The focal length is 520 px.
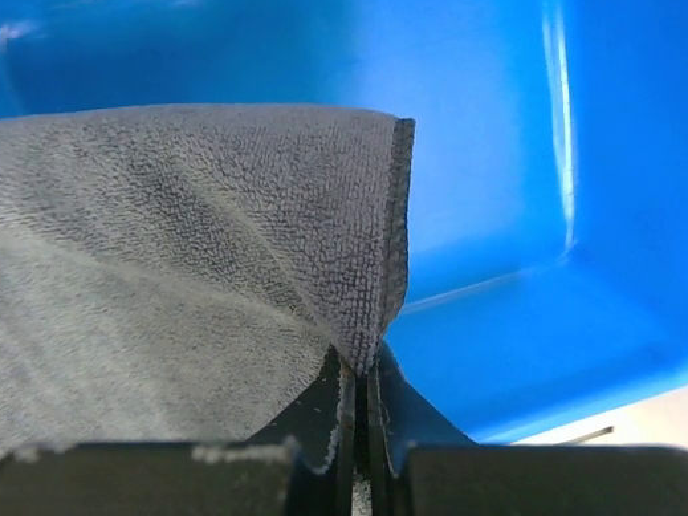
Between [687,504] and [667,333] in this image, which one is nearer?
[687,504]

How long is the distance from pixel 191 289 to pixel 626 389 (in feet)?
0.83

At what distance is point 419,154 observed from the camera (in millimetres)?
344

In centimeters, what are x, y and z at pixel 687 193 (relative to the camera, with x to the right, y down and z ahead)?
(19.2, -3.6, 28.1)

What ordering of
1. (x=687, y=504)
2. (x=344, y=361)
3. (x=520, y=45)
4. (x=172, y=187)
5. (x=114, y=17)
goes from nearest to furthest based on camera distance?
(x=687, y=504) → (x=344, y=361) → (x=172, y=187) → (x=114, y=17) → (x=520, y=45)

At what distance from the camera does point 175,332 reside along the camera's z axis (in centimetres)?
17.8

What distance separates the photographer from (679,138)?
276 mm

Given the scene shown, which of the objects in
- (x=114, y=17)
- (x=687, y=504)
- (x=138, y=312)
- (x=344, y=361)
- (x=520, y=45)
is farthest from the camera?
(x=520, y=45)

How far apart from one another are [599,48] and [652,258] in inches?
5.27

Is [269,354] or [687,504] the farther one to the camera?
[269,354]

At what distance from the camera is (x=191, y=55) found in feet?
0.99

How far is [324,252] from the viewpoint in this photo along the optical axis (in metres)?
0.13

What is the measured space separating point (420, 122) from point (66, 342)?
0.24 m

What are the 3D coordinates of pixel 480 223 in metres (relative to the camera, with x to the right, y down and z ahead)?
(0.097, -0.024, 0.367)

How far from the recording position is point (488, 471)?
0.03m

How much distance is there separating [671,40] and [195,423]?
0.956ft

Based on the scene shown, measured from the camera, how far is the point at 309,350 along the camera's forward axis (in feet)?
0.51

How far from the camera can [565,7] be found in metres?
0.32

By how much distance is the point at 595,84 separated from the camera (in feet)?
1.06

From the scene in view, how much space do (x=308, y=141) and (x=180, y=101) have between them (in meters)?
0.20

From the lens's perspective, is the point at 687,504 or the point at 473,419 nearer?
the point at 687,504

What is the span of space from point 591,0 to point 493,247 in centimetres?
16.6

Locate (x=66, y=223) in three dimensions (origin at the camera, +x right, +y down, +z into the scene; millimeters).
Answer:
(-85, -10, 163)
